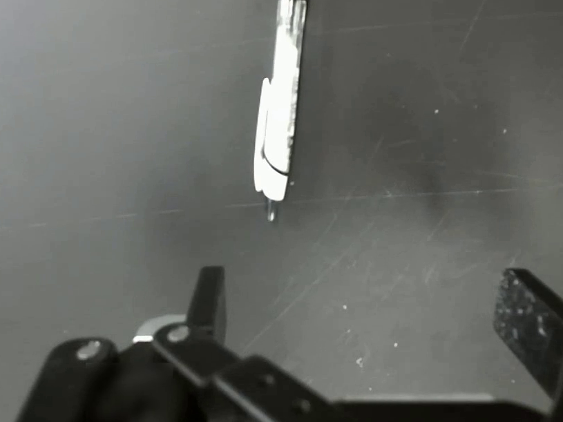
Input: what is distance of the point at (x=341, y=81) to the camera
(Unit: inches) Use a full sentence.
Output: Looking through the camera, the point at (x=341, y=81) is about 8.3 in away.
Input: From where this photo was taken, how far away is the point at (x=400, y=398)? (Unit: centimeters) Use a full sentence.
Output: The point at (x=400, y=398) has a depth from the camera of 24.6 cm.
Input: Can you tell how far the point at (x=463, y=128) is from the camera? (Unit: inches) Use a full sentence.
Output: The point at (x=463, y=128) is at a depth of 8.5 in.
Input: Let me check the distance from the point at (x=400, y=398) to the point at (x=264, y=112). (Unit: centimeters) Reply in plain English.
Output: Straight-line distance, the point at (x=400, y=398) to the point at (x=264, y=112): 15.2 cm.
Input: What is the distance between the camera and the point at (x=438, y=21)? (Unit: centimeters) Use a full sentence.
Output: The distance between the lens and the point at (x=438, y=21) is 20.5 cm.
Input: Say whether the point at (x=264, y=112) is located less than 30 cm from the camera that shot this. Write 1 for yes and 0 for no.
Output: 1
